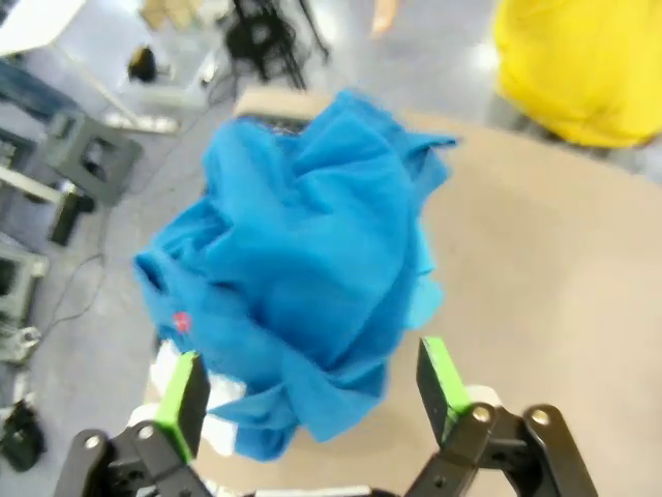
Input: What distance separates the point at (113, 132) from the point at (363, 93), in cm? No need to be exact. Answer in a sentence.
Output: Between the point at (113, 132) and the point at (363, 93), the distance is 114 centimeters.
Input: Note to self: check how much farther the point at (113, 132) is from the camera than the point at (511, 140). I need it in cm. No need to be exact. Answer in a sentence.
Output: From the viewpoint, the point at (113, 132) is farther than the point at (511, 140) by approximately 96 centimeters.
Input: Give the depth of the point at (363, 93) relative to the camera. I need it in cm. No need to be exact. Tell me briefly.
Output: The point at (363, 93) is at a depth of 150 centimeters.
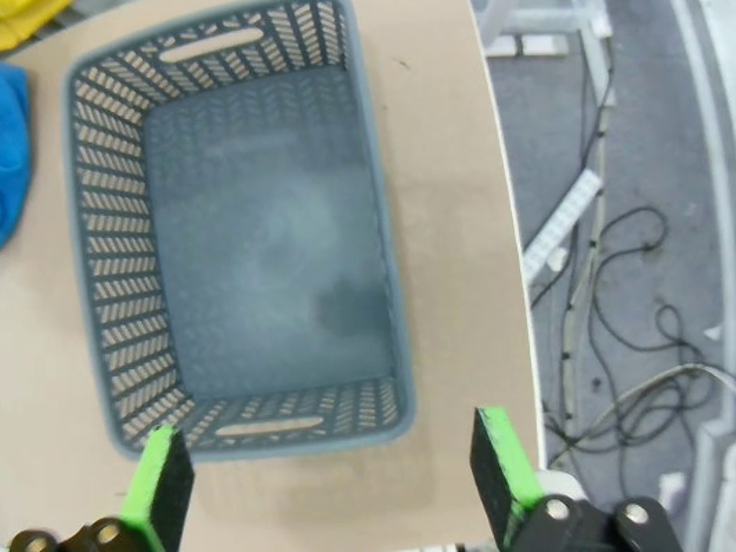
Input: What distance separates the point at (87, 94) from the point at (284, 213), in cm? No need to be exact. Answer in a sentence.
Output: Between the point at (87, 94) and the point at (284, 213), the distance is 20 centimeters.
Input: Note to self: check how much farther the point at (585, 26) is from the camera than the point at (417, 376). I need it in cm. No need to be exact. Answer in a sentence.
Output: From the viewpoint, the point at (585, 26) is farther than the point at (417, 376) by approximately 79 centimeters.
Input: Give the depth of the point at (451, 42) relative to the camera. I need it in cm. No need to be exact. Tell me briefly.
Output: The point at (451, 42) is at a depth of 42 centimeters.
